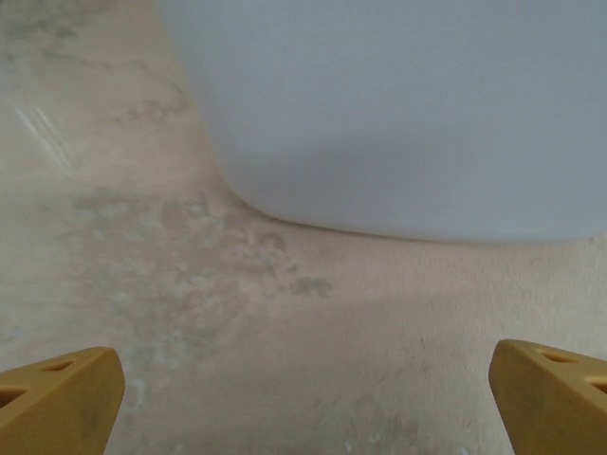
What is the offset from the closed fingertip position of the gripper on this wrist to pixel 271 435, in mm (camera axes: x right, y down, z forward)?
(-11, 39, 34)

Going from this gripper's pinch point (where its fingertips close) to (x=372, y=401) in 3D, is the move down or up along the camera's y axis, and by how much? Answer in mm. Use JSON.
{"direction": "down", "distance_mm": 30}

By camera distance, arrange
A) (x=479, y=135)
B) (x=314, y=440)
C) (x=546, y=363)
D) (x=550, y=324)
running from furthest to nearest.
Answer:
1. (x=550, y=324)
2. (x=314, y=440)
3. (x=479, y=135)
4. (x=546, y=363)

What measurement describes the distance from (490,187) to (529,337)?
69 millimetres

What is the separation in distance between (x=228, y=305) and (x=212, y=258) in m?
0.026

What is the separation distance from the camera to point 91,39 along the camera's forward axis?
31.3cm

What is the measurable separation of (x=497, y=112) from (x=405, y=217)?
5.6cm

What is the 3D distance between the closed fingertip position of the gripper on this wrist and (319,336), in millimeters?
56

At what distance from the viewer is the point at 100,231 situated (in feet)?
0.608

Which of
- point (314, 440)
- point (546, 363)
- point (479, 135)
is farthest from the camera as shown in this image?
point (314, 440)

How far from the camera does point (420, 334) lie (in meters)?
0.147

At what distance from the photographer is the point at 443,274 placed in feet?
0.534

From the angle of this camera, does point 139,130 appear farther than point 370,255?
Yes

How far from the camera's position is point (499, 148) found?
10.4 cm

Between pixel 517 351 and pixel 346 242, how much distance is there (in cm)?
9.8

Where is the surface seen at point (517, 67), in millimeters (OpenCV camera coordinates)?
(50, -36, 83)

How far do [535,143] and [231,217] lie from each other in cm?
13.3

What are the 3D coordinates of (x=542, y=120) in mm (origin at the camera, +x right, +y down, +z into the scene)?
(62, -27, 94)

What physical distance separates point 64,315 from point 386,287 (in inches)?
5.52

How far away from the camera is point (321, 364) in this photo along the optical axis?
0.465ft

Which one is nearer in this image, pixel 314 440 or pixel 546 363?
pixel 546 363

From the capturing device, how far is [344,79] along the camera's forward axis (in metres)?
0.097

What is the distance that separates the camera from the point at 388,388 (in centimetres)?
13.6

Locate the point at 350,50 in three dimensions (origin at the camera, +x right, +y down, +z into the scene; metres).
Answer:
(0.012, -0.043, 0.090)

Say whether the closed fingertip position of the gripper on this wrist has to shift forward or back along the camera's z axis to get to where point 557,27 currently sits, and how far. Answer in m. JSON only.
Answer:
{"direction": "back", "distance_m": 0.019}

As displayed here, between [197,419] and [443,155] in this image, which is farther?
[197,419]

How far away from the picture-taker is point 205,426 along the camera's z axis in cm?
13.0
